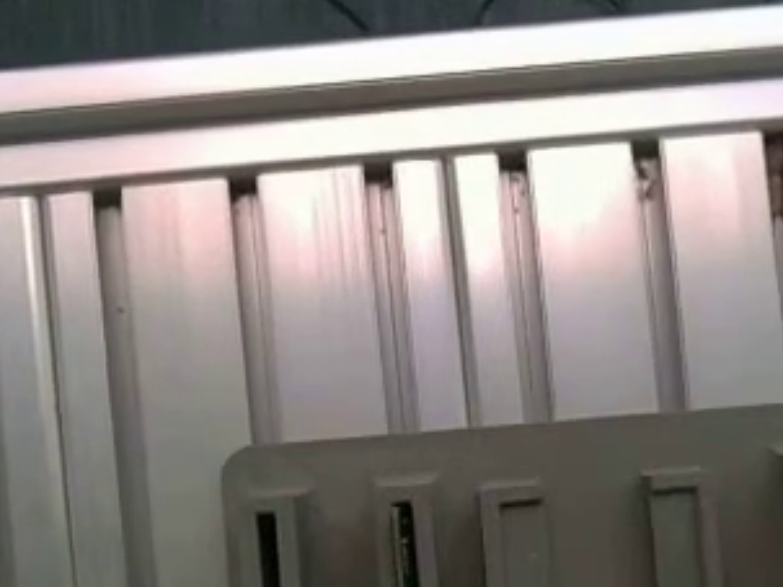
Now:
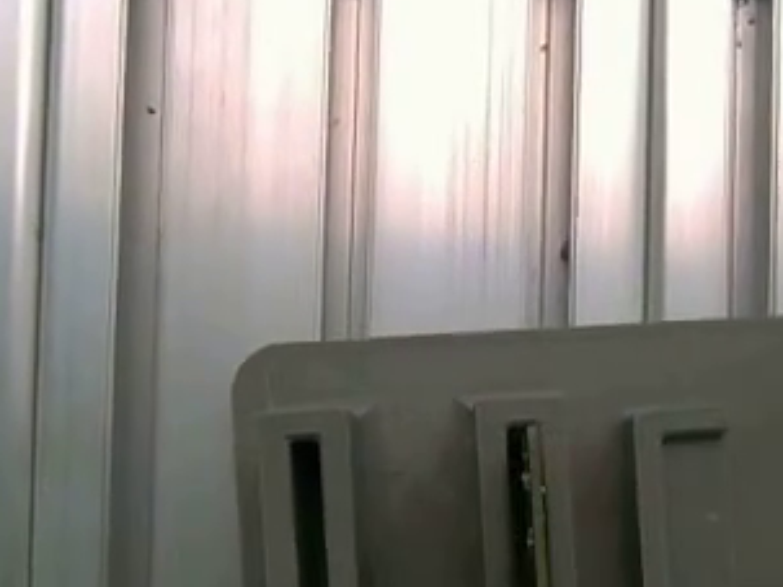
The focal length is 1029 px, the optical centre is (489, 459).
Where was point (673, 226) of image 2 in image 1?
[478, 339]
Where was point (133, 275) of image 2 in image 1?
[122, 423]
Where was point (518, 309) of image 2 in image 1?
[380, 414]
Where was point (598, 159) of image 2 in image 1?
[423, 306]
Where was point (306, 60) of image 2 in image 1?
[220, 265]
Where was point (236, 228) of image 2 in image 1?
[187, 384]
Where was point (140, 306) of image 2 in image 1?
[129, 443]
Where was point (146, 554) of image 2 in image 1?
out of view
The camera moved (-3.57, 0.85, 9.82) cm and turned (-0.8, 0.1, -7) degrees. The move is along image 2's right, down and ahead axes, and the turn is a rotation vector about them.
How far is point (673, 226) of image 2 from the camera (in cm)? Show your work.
Match in image 1: (478, 339)
Lens distortion: small
With the camera's turn undone = (478, 339) rotated by (0.8, -0.1, 7) degrees = (492, 324)
Parallax in x = 492 − 673 = -181 px
Pixels from centre = 492 − 489 = 3 px
Depth = (focal length × move right − pixels from centre × move ahead) / parallax = (1029 × (-3.57) − 3 × 9.82) / (-181) = (-3673.53 − 29.46) / (-181) = -3702.99 / (-181) = 20.5 cm
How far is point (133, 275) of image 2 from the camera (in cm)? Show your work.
Match in image 1: (122, 423)
Lens distortion: small
With the camera's turn undone = (122, 423) rotated by (0.8, -0.1, 7) degrees = (128, 364)
Parallax in y = 364 − 275 = 89 px
Pixels from centre = 364 − 459 = -95 px
Depth = (focal length × move down − pixels from centre × move ahead) / parallax = (1029 × 0.85 − (-95) × 9.82) / 89 = (874.65 − (-932.9)) / 89 = 1807.55 / 89 = 20.3 cm
